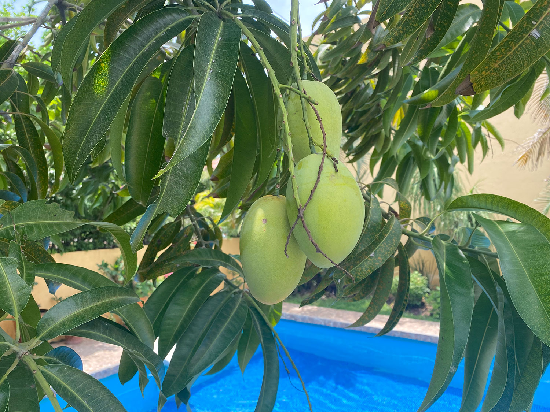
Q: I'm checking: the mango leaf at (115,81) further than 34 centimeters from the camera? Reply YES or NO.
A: YES.
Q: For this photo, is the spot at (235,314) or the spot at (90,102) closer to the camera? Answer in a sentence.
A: The spot at (90,102) is nearer.
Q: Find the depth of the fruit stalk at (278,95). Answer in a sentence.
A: It's roughly 58.2 centimeters from the lens.
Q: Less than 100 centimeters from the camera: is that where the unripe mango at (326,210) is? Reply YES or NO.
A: YES.
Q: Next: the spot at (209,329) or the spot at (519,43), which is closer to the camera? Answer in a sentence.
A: Pretty sure it's the spot at (519,43).
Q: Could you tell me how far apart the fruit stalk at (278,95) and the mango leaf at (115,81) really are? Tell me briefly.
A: Around 18.4 centimeters.
